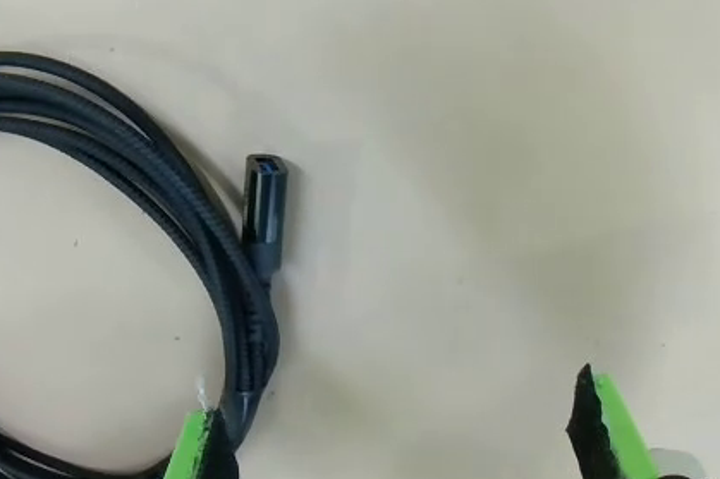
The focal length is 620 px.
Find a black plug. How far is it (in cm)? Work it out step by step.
Position in the image: (267, 172)
Endpoints: (259, 276), (268, 155)
Size in pixels = √((268 - 259)² + (276 - 155)²) = 121 px
True size ≈ 3.5 cm
Depth = focal length × true size / size in pixels = 620 × 3.5 / 121 = 17.9 cm
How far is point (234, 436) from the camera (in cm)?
20.1
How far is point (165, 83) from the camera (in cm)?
16.8
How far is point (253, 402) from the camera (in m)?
0.196
